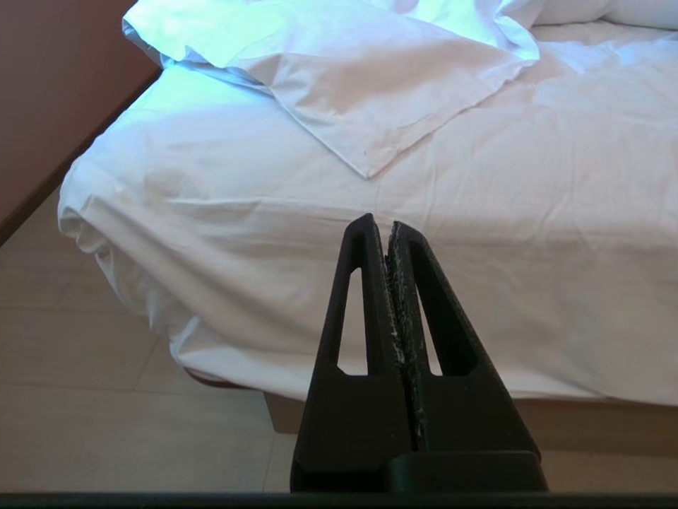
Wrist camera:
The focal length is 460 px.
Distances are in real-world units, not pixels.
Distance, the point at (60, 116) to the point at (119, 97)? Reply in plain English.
Straight-line distance, the point at (60, 116) to the point at (119, 97): 35 centimeters.

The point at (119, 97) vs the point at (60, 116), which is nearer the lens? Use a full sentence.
For the point at (119, 97) versus the point at (60, 116), closer to the camera is the point at (60, 116).

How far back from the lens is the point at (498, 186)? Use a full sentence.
From where the picture was taken, the point at (498, 186) is about 44 centimeters away.

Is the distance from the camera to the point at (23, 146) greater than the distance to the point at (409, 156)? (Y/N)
Y.

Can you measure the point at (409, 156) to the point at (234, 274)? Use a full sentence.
The Euclidean distance from the point at (409, 156) to the point at (234, 274) measures 22 centimeters.

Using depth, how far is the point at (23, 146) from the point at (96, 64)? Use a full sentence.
As the crow flies, the point at (23, 146) to the point at (96, 64) is 48 centimeters.

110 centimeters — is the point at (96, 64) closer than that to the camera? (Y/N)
N.

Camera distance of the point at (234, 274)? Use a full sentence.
The point at (234, 274) sits 50 centimeters from the camera.

